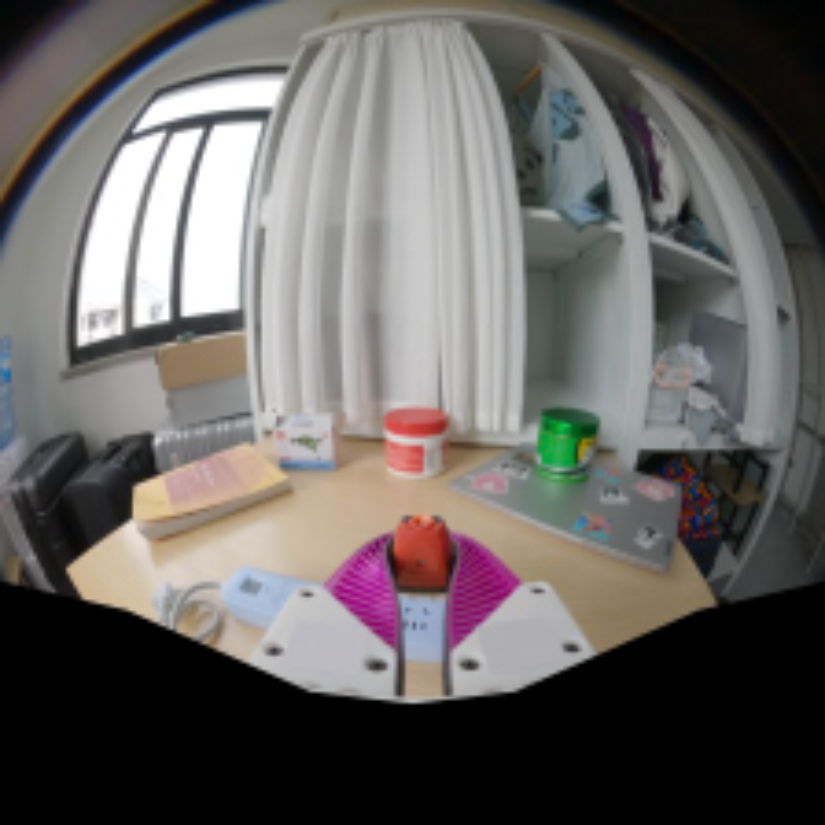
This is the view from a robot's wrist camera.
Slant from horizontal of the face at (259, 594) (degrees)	4°
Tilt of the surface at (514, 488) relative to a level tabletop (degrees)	2°
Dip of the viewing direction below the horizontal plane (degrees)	16°
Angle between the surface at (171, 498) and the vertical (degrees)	87°
